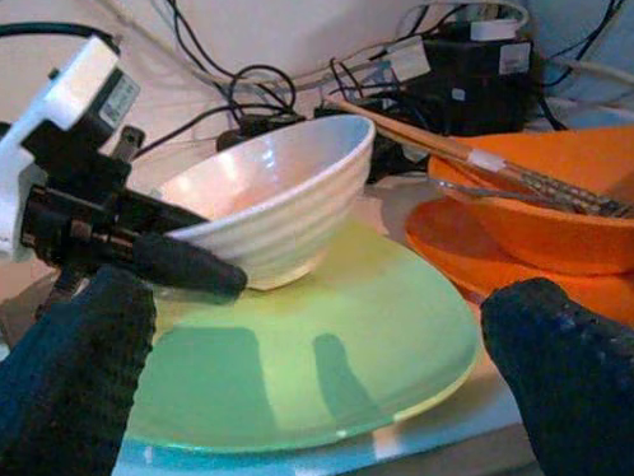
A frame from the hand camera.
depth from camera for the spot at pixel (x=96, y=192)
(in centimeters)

Maybe 23.6 centimeters.

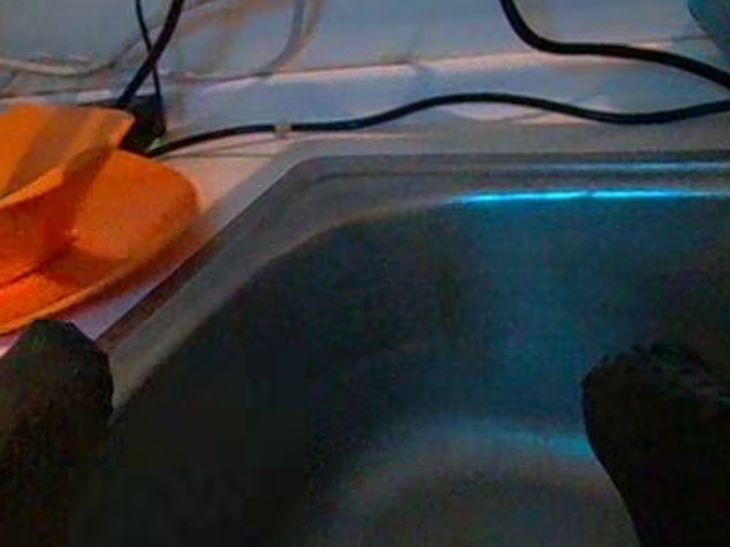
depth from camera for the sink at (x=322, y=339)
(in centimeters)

Maybe 39.5 centimeters.

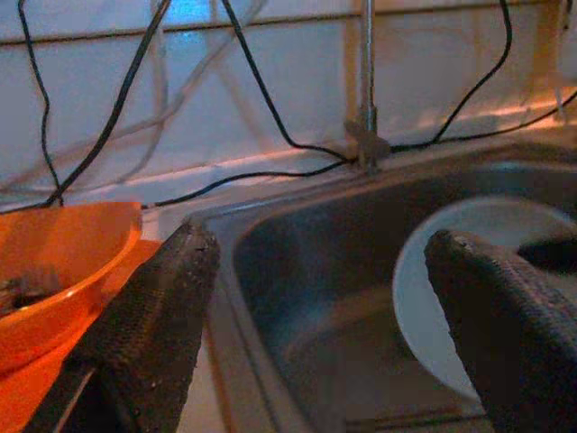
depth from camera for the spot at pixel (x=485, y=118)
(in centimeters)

Maybe 60.8 centimeters.

